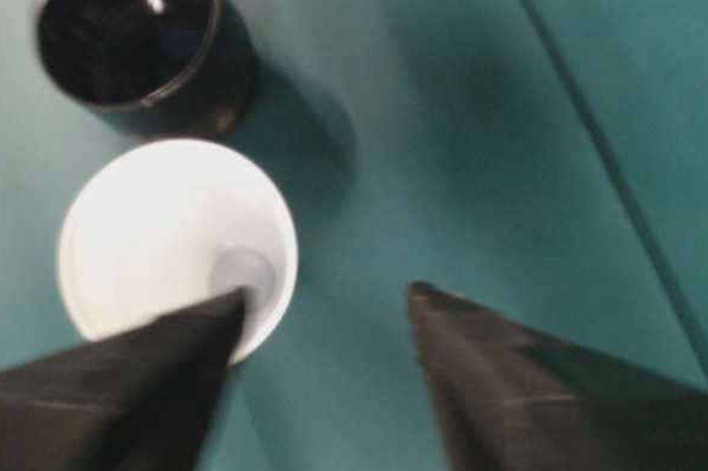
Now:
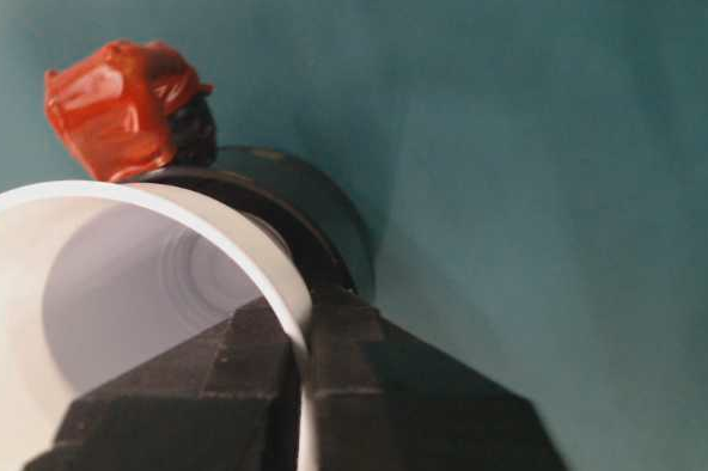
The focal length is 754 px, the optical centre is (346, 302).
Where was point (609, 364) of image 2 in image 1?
[430, 129]
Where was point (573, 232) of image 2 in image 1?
[391, 40]
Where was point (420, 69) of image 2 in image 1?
out of view
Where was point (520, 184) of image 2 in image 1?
[353, 15]
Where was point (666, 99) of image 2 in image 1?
out of view
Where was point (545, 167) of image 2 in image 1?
[368, 3]
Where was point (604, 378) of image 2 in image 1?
[428, 140]
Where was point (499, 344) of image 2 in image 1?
[349, 123]
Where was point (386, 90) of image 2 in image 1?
out of view
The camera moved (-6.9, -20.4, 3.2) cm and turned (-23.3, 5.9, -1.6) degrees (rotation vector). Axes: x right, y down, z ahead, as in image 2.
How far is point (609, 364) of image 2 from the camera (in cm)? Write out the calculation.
Same point in image 1: (430, 129)
Lens distortion: small
Corrected for the turn = (430, 129) rotated by (23.3, -5.9, 1.6) degrees = (371, -245)
Parallax in y = -245 - 364 = -609 px
Pixels from centre = -245 - 302 = -547 px
Depth = (focal length * move down - pixels from centre * move ahead) / parallax = (754 * (-20.4) - (-547) * 3.2) / (-609) = (-15381.6 - (-1750.4)) / (-609) = -13631.2 / (-609) = 22.4 cm
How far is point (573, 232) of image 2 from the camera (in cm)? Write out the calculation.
Same point in image 1: (391, 40)
Lens distortion: small
Corrected for the turn = (391, 40) rotated by (23.3, -5.9, 1.6) degrees = (328, -386)
Parallax in y = -386 - 232 = -618 px
Pixels from centre = -386 - 302 = -688 px
Depth = (focal length * move down - pixels from centre * move ahead) / parallax = (754 * (-20.4) - (-688) * 3.2) / (-618) = (-15381.6 - (-2201.6)) / (-618) = -13180 / (-618) = 21.3 cm
